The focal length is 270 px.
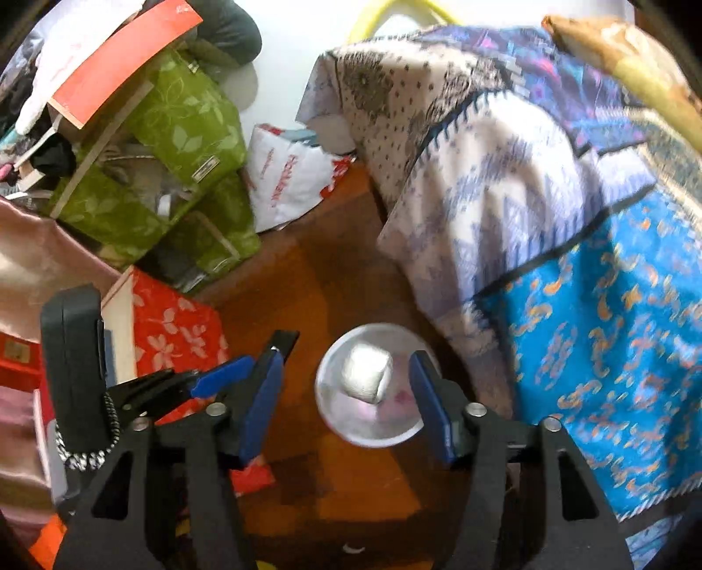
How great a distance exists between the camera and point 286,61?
0.630 meters

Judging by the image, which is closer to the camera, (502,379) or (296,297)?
(502,379)

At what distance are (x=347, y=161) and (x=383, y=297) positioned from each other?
469 mm

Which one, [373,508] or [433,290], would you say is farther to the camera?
[373,508]

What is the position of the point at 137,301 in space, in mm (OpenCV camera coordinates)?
(-430, 23, 444)

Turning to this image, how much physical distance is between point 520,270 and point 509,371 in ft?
0.247

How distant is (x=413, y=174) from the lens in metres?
0.190

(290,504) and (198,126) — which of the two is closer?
(198,126)

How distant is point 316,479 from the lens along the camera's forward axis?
1.664ft

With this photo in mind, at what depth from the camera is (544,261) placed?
0.138m

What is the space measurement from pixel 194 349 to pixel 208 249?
0.299 metres

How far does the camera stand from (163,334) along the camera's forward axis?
0.481 metres

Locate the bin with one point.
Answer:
[373, 429]

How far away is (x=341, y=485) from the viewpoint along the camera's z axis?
1.598ft

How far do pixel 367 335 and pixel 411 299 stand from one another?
0.226 m

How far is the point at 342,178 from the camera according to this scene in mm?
826

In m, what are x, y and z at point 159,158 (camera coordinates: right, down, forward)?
(-0.344, -0.247, 0.375)

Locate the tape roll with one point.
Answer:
[366,377]

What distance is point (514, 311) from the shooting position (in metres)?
0.153
